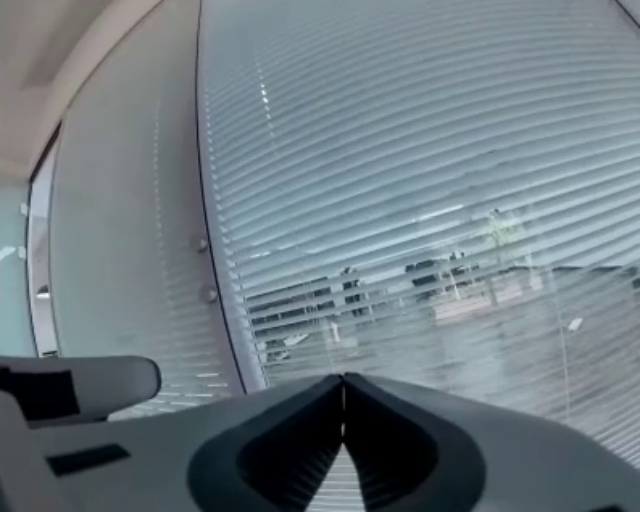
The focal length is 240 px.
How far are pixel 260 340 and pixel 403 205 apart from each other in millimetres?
344

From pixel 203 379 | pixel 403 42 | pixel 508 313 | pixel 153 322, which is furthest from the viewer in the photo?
pixel 153 322

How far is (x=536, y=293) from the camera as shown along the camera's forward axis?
0.28 m

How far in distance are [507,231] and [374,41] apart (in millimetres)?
425

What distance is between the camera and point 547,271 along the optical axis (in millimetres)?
271

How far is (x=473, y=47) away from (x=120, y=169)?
98.2 centimetres

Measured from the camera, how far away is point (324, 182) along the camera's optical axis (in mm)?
399

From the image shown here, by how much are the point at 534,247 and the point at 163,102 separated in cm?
94.5

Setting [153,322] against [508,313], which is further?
[153,322]

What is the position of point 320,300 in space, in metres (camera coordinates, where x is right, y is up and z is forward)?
(0.000, -0.073, 0.395)

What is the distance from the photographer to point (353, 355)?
37.2cm

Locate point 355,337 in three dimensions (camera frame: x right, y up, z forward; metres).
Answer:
(0.055, -0.130, 0.372)

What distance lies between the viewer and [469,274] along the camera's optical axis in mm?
314

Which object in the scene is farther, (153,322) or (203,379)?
(153,322)

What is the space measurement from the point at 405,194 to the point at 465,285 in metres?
0.16

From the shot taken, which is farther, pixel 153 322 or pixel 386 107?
pixel 153 322

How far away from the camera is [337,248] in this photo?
38.7 cm

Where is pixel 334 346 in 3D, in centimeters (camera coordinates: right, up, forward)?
(2.3, -14.9, 38.4)

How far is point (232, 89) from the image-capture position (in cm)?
49.0

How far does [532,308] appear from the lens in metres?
0.28

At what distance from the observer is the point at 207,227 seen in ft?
1.59

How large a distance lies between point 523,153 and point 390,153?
0.21 m

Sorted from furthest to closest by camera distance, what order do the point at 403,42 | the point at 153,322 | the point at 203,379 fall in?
the point at 153,322
the point at 203,379
the point at 403,42
